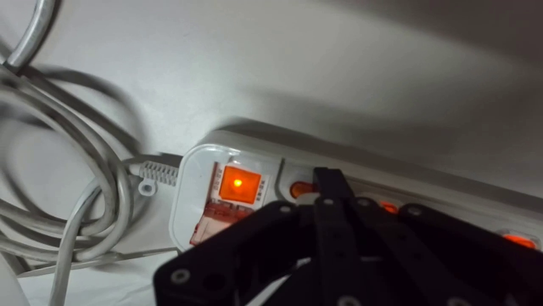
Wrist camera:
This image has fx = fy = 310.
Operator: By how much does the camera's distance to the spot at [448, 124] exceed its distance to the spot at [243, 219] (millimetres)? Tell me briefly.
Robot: The spot at [448, 124] sits deeper in the scene than the spot at [243, 219], by 88 millimetres.
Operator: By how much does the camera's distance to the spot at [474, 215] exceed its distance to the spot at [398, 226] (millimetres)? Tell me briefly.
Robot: The spot at [474, 215] sits deeper in the scene than the spot at [398, 226], by 75 millimetres.
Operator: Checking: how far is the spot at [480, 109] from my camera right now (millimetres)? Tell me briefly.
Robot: The estimated depth of the spot at [480, 109] from the camera is 199 millimetres.
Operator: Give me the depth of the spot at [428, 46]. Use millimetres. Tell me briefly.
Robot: The z-distance from the camera to the spot at [428, 46] is 190 millimetres.
